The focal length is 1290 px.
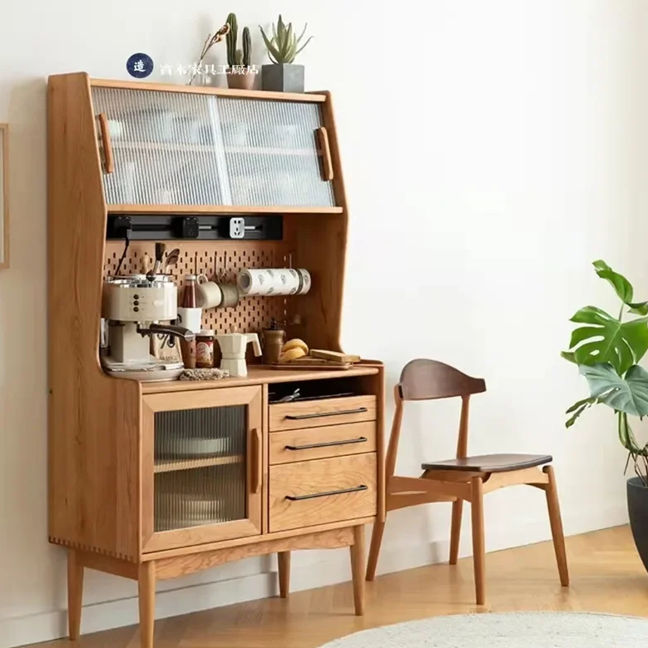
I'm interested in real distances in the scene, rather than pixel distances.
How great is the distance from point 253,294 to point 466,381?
1058 mm

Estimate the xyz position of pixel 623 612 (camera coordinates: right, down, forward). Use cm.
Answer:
(101, 98, 436)

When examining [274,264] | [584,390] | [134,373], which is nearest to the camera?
[134,373]

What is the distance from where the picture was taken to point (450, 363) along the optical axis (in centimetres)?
507

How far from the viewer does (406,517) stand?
4960mm

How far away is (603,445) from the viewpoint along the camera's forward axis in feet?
18.7

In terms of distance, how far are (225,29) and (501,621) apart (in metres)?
2.11

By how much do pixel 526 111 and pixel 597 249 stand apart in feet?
2.41

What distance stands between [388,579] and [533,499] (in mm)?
917

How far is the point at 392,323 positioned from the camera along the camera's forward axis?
4.86 m

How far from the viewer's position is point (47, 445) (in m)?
3.97

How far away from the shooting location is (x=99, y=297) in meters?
3.70

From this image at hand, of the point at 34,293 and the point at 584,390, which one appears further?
the point at 584,390

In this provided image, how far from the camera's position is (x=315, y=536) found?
412 cm

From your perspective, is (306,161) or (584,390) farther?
(584,390)

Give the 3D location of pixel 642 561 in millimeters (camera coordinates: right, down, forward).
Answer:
(1208, 902, 4881)

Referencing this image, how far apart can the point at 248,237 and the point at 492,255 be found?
50.9 inches

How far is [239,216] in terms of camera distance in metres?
4.27

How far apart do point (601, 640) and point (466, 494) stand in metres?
0.70

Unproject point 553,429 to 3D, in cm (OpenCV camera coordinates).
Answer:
(98, 45, 548)

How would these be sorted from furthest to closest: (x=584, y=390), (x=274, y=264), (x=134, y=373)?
(x=584, y=390) > (x=274, y=264) > (x=134, y=373)

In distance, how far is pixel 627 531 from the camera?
563 cm

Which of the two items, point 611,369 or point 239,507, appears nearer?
point 239,507
